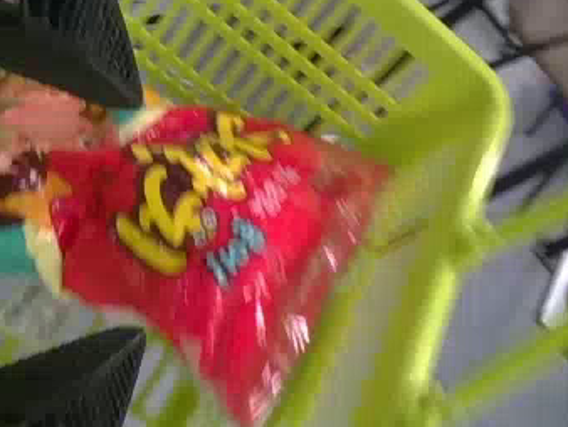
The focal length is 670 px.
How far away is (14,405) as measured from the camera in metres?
0.129

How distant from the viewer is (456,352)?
1.592m

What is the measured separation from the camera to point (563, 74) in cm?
147.7

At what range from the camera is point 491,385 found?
0.227 m

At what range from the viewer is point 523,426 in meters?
1.634

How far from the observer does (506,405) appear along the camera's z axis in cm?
162.8

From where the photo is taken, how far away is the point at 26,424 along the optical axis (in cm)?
12.7

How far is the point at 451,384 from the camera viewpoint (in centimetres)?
154.8
